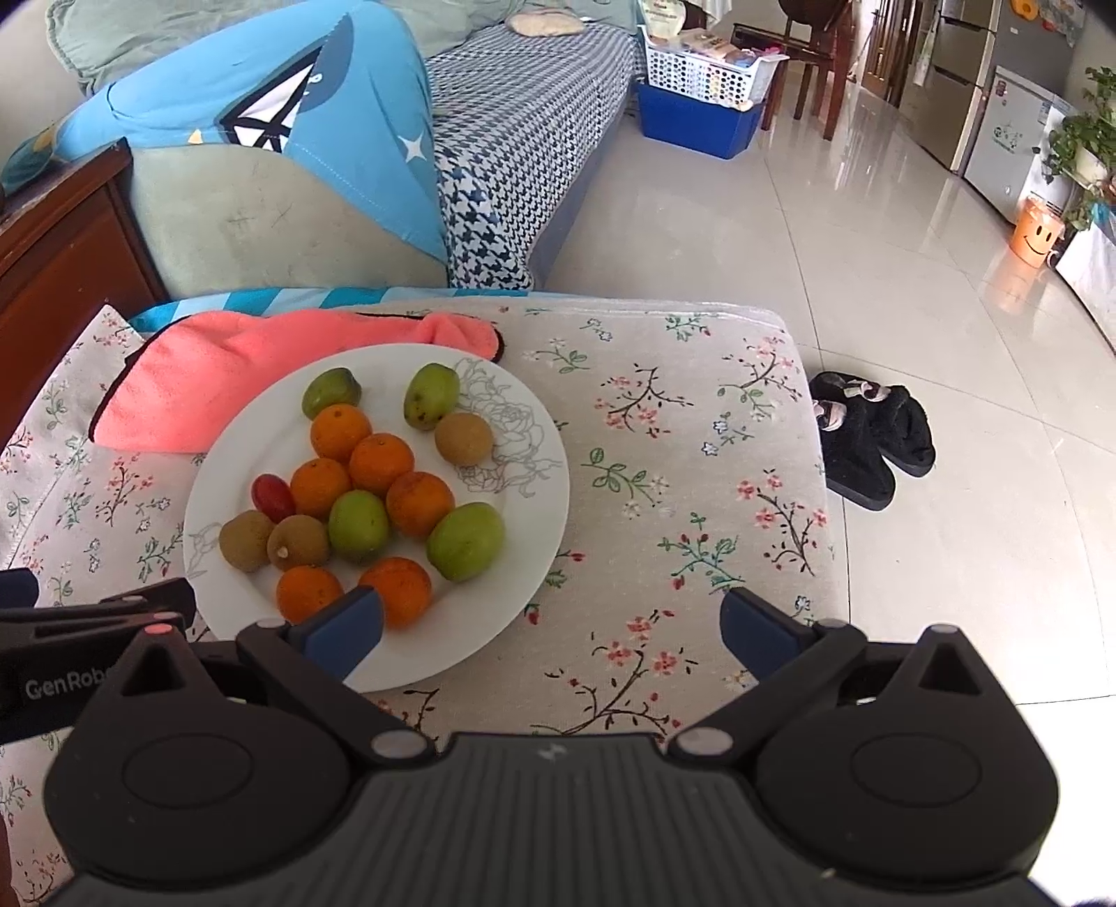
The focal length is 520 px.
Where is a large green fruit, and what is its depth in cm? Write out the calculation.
Pixel: (358, 518)
Edges: (358, 490), (358, 563)
Span in the image = 563 − 490 = 73 px
Physical span ≈ 3.3 cm
Depth = focal length × physical span / span in the image = 520 × 3.3 / 73 = 23.5 cm
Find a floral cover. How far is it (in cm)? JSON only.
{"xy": [683, 414], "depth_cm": 29.5}
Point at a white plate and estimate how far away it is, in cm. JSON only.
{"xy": [524, 480], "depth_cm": 25.3}
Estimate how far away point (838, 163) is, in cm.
152.4
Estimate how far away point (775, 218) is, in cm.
114.9
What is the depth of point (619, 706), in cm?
20.0
